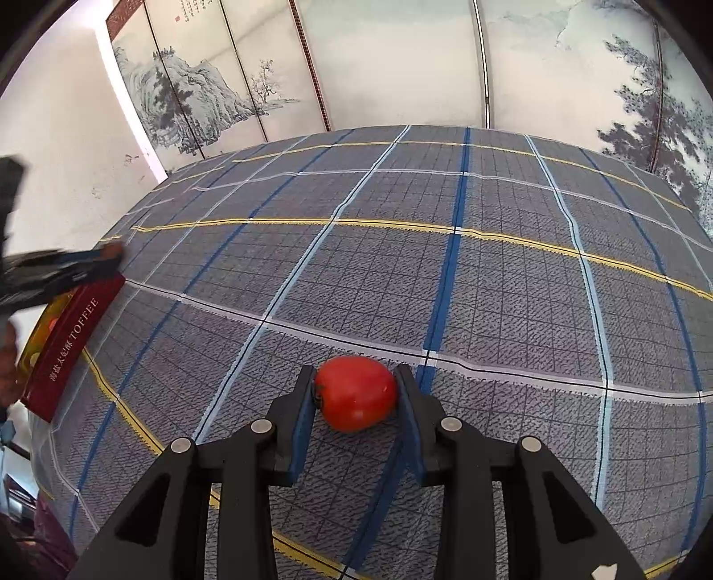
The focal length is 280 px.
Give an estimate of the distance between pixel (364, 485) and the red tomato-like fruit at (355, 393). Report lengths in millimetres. ~44 mm
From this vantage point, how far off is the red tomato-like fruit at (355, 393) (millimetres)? ~100 mm
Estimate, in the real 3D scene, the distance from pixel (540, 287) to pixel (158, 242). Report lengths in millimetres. ~441 mm
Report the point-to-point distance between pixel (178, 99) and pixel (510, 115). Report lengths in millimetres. ~1564 mm
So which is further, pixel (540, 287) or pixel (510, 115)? pixel (510, 115)
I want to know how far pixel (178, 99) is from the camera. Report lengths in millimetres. ~942 mm
